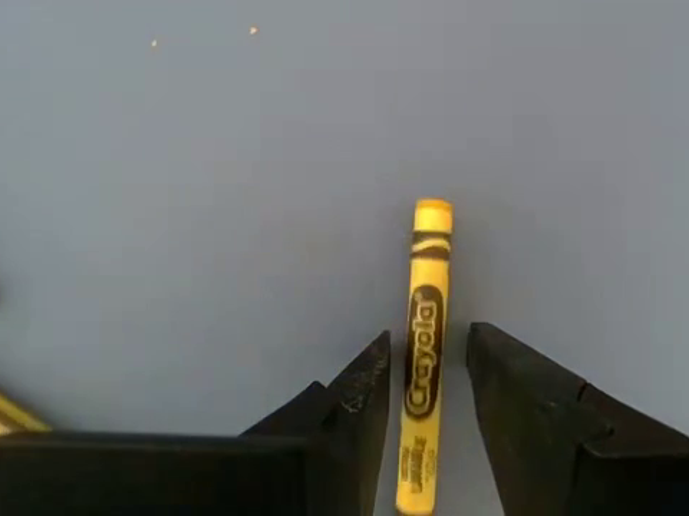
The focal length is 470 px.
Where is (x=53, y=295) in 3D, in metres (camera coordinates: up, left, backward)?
(-0.008, 0.064, -0.107)

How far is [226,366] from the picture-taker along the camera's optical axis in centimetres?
10.5

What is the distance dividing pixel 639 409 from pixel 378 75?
0.100 metres

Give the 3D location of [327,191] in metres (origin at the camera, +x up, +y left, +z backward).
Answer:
(0.015, 0.004, -0.108)

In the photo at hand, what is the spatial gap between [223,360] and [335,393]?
1.73 inches

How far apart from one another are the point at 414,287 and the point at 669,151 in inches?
2.87

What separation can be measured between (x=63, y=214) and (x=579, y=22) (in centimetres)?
13.1

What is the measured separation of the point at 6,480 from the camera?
0.128ft

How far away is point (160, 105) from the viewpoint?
0.364ft

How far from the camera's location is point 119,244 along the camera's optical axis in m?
0.108

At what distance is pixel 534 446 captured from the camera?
0.222 ft

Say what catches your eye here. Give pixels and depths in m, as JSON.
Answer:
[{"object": "single yellow crayon", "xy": [427, 344], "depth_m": 0.099}, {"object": "blue table", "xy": [605, 158], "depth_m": 0.108}]

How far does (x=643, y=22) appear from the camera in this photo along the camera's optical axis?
11.1 cm

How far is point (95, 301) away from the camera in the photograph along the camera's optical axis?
0.107 meters

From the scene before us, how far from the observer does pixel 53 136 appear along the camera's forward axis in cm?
11.1
